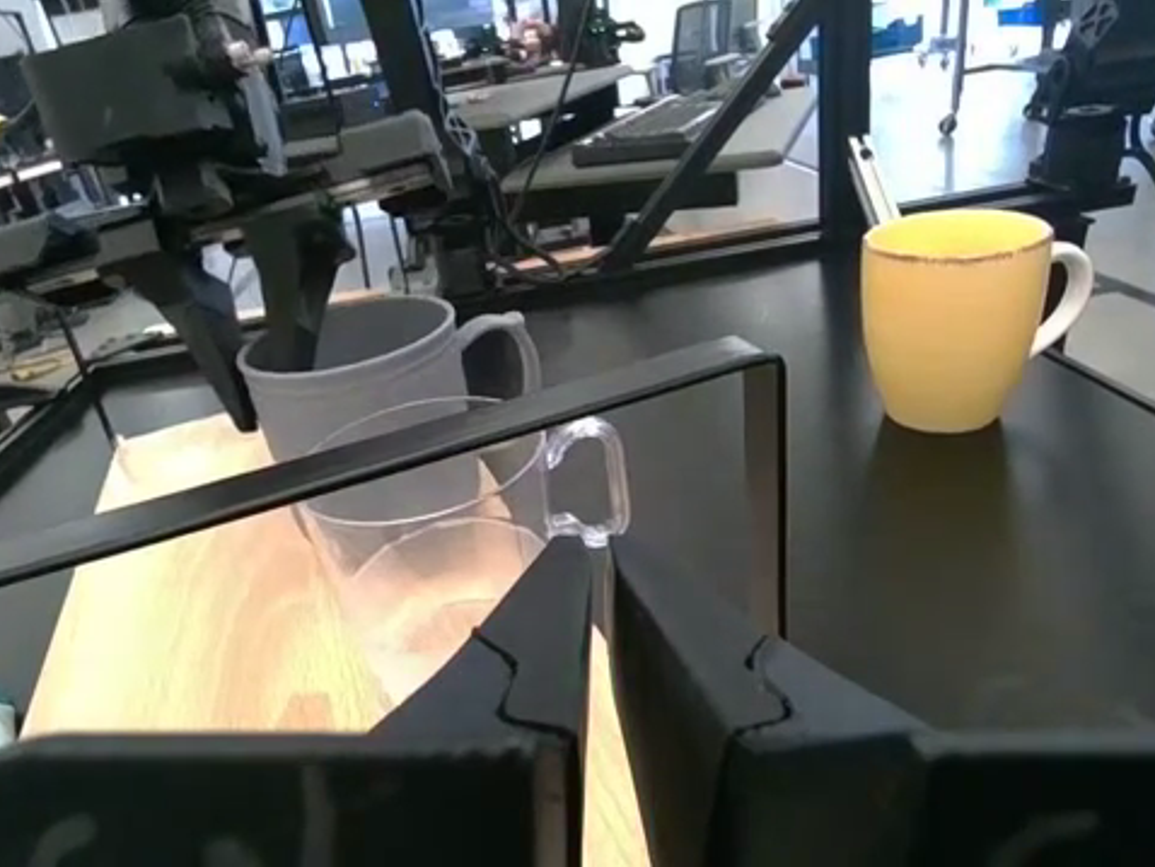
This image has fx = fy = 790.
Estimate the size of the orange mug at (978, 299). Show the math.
True size ≈ 11.8 cm
Endpoints: (978, 211), (978, 428)
Size in the image = 428 − 211 = 217 px
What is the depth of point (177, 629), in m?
0.297
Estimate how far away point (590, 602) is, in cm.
9.1
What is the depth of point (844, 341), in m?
0.566
